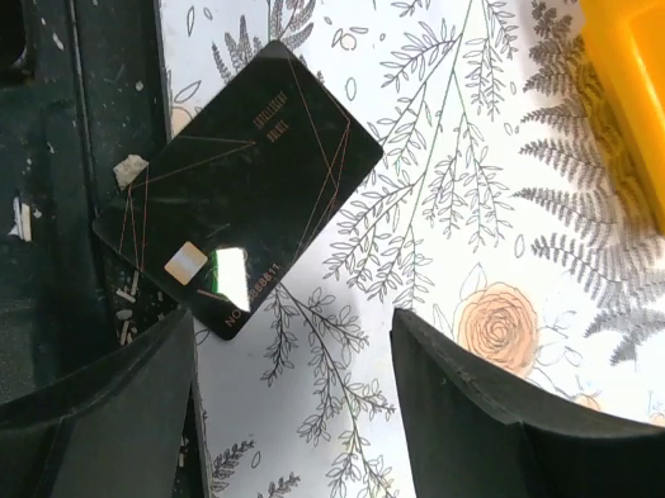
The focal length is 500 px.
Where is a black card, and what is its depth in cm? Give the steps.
Location: (222, 212)
Edges: (158, 284), (335, 99)
Size in the image = √((335 - 158)² + (284 - 99)²) = 256 px
Actual size ≈ 8.4 cm
Depth = focal length × actual size / size in the image = 500 × 8.4 / 256 = 16.4 cm
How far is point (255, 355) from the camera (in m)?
0.16
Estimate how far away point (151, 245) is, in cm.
14.7
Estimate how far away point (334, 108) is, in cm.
16.9
